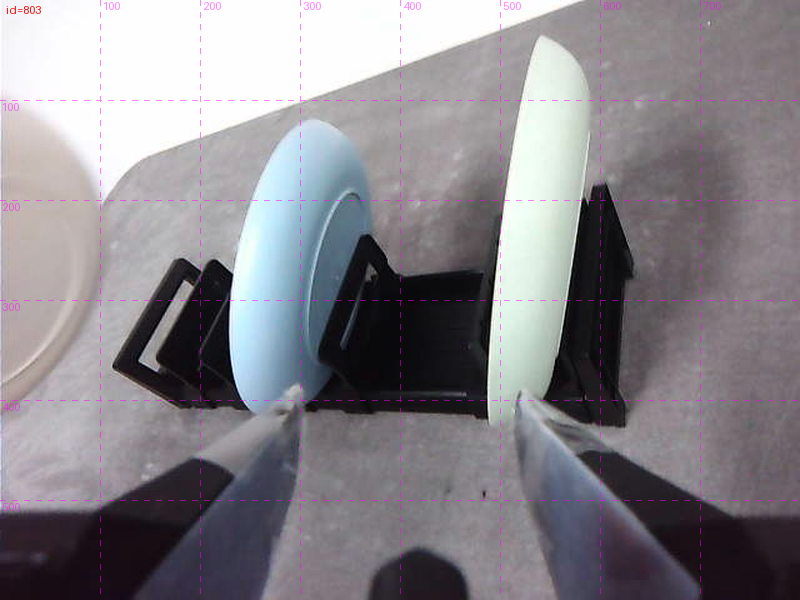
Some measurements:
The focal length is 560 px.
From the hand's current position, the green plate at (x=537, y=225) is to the right.
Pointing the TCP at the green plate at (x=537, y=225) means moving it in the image up.
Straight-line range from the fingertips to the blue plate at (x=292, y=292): 185 millimeters.
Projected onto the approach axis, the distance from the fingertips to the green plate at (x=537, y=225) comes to 95 millimeters.
